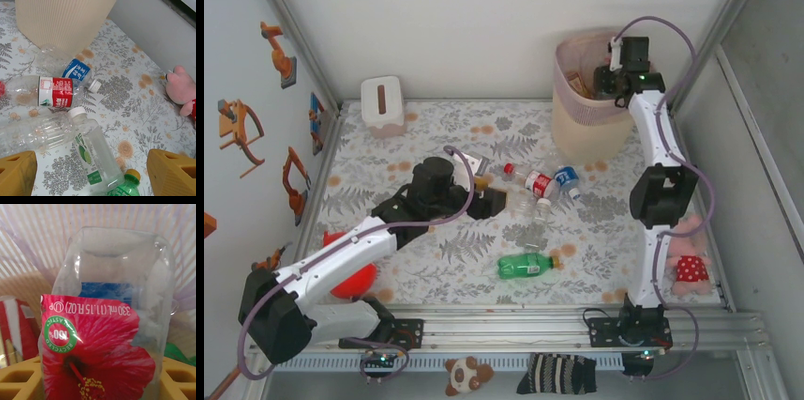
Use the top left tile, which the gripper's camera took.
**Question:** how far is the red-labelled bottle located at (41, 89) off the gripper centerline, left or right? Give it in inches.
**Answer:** 3.6 in to the left.

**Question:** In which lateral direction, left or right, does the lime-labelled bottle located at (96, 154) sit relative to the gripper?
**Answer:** Right.

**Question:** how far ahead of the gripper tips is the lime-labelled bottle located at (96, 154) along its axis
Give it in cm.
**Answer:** Roughly 14.3 cm.

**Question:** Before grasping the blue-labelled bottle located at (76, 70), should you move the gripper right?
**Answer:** No.

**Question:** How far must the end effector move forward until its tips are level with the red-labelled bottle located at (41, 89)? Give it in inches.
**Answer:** Roughly 8.3 in.

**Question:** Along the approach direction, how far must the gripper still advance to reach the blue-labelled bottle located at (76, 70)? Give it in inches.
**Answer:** Roughly 11.3 in.

